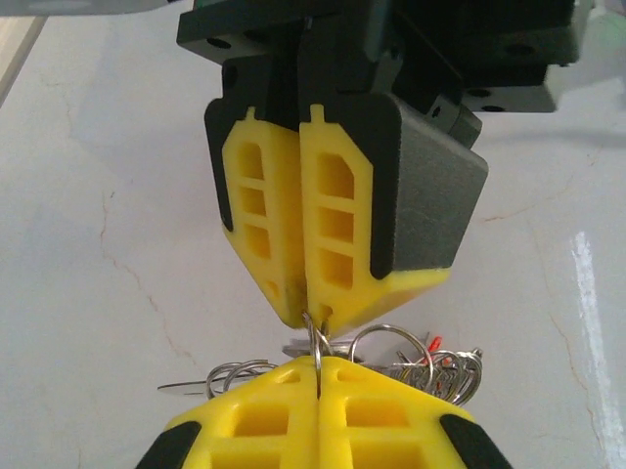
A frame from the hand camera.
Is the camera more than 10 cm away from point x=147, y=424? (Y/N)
Y

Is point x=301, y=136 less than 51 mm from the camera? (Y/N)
N

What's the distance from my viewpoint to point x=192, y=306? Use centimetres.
Approximately 32.0 cm

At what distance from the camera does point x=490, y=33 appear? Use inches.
Approximately 3.2 in

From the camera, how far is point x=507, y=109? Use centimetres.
Approximately 11.2 cm

